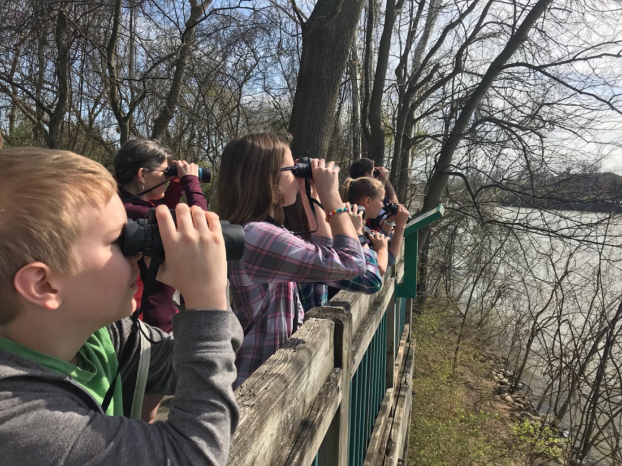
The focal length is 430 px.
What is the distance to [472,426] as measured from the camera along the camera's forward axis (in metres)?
4.89

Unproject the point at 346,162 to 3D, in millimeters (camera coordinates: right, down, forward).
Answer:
(684, -1357, 8414)

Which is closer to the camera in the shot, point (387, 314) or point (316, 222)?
point (316, 222)

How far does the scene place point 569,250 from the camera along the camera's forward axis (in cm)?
746

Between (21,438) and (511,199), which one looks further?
(511,199)

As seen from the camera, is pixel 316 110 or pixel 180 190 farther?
pixel 316 110

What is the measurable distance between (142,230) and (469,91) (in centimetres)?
820

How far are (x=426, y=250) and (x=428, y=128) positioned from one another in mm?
2648

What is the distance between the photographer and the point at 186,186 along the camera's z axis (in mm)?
2426

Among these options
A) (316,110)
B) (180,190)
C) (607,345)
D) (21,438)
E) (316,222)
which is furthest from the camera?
(607,345)

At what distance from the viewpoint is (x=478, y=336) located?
9.76 metres

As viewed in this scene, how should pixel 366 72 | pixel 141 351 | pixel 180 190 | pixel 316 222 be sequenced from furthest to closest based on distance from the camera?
pixel 366 72 → pixel 180 190 → pixel 316 222 → pixel 141 351

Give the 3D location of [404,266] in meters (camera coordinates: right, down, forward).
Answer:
(0.86, 0.31, 4.04)

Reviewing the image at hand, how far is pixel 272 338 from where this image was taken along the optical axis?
1.61 metres

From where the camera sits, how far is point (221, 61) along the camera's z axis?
619cm

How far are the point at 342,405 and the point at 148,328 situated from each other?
31.7 inches

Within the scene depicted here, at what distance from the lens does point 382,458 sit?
2699mm

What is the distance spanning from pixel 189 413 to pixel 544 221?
316 inches

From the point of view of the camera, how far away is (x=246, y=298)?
5.61 feet

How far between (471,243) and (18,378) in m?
9.63

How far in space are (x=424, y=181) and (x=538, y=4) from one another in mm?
4312

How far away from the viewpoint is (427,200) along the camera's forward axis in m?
8.26

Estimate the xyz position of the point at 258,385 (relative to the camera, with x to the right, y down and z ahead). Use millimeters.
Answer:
(-119, 344, 981)
